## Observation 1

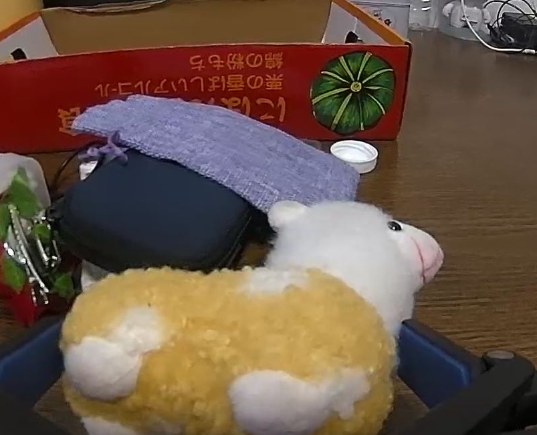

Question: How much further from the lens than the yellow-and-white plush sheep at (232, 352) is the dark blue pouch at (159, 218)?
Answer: 3.4 inches.

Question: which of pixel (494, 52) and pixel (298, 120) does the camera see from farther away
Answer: Pixel (494, 52).

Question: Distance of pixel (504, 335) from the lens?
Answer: 7.5 inches.

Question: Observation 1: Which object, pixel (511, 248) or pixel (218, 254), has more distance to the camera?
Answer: Pixel (511, 248).

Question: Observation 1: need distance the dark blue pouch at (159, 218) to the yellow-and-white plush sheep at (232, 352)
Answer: 3.8 inches.

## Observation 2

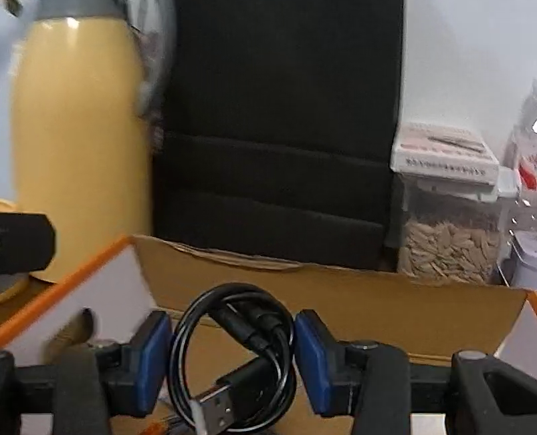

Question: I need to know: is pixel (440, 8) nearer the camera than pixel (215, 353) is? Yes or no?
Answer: No.

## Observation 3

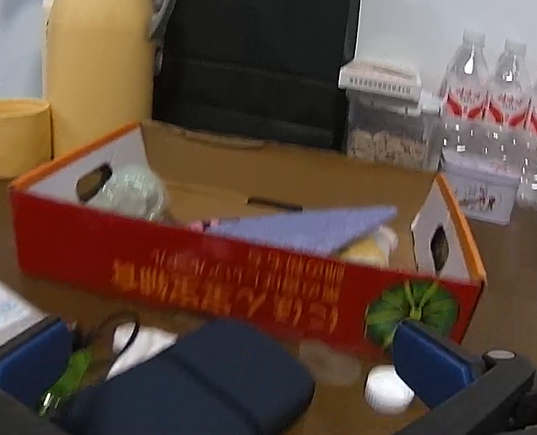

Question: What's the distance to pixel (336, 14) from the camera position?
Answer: 22.4 inches.

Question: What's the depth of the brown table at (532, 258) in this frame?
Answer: 19.7 inches.

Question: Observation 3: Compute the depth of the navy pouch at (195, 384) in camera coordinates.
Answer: 8.9 inches.

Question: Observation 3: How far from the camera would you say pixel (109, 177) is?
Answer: 18.2 inches.

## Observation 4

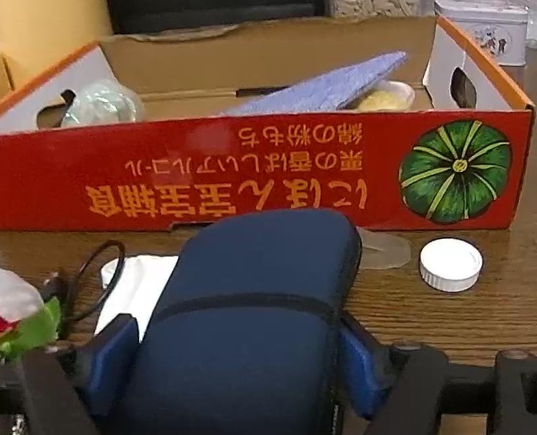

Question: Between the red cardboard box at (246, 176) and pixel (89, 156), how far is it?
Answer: 3.3 inches.

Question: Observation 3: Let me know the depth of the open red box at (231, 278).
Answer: 12.2 inches.

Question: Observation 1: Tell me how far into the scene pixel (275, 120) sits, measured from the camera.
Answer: 13.0 inches.

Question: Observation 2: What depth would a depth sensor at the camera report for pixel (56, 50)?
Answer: 15.5 inches.

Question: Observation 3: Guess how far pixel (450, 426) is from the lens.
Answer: 2.6 inches.

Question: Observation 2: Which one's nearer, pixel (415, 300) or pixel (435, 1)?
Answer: Pixel (415, 300).

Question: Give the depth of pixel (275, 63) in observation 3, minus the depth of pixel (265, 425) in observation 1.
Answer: 20.8 inches.

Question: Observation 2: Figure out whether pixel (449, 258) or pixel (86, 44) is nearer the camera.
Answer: Pixel (86, 44).

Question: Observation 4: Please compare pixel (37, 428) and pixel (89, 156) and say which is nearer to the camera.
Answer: Pixel (37, 428).

